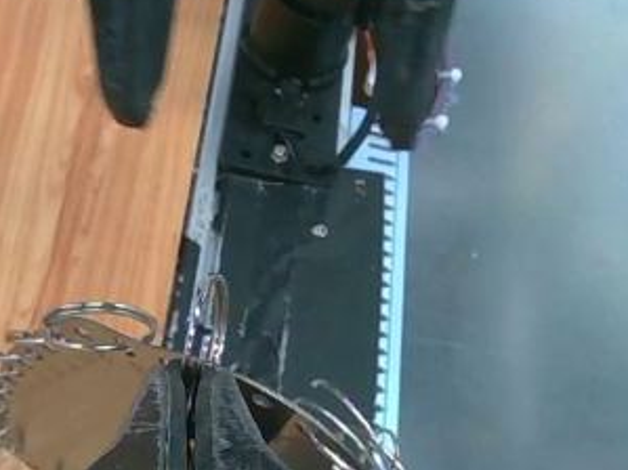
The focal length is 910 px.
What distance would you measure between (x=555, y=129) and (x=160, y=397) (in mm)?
556

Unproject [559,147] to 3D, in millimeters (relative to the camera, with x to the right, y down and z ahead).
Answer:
(161, -57, 634)

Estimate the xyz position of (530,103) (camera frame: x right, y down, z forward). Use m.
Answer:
(0.144, -0.089, 0.647)

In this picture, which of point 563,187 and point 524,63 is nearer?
point 563,187

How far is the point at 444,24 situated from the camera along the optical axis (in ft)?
0.38

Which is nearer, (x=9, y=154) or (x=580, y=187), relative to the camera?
(x=9, y=154)

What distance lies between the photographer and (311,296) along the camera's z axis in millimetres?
514

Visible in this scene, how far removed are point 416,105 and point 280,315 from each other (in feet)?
1.27

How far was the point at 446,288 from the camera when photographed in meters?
0.55

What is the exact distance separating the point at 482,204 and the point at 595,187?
3.48 inches

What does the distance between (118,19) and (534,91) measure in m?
0.57

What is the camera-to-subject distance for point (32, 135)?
20.33 inches

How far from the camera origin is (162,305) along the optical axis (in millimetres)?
488

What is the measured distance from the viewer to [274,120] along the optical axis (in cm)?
56.2

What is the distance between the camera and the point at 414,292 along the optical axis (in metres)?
0.54

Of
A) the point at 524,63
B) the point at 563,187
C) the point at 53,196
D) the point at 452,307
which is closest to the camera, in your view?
the point at 53,196

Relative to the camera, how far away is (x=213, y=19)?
1.982 feet
